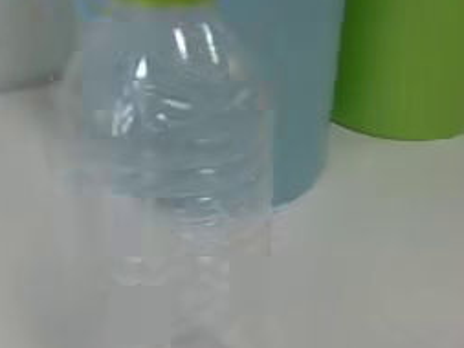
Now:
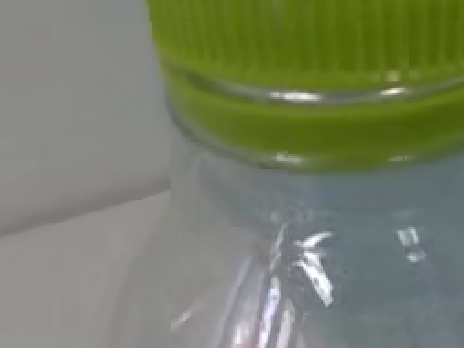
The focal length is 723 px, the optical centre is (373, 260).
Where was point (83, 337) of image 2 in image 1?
out of view
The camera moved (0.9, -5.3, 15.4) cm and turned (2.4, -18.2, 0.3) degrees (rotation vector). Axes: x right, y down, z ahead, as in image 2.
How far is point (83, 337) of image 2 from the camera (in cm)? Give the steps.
Match in image 1: out of view, so can't triangulate
Depth by eye ~ 31.6 cm
